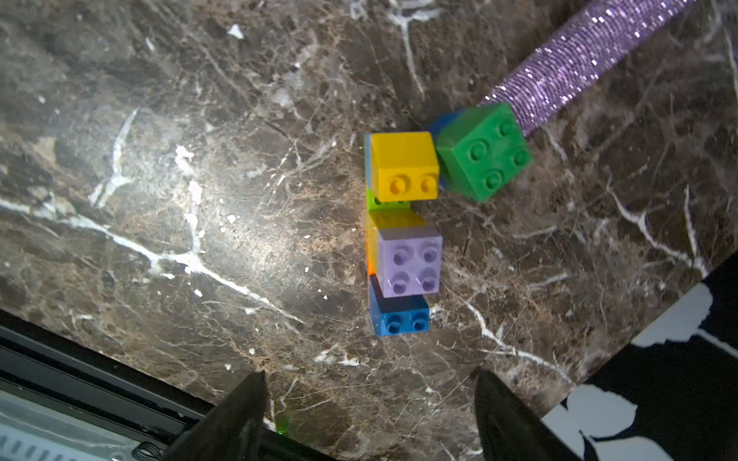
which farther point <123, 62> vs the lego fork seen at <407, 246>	point <123, 62>
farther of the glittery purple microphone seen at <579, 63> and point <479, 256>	point <479, 256>
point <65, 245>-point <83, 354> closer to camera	point <65, 245>
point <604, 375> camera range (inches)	13.7
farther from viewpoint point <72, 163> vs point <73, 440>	point <73, 440>
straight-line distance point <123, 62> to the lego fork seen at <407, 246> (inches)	7.8
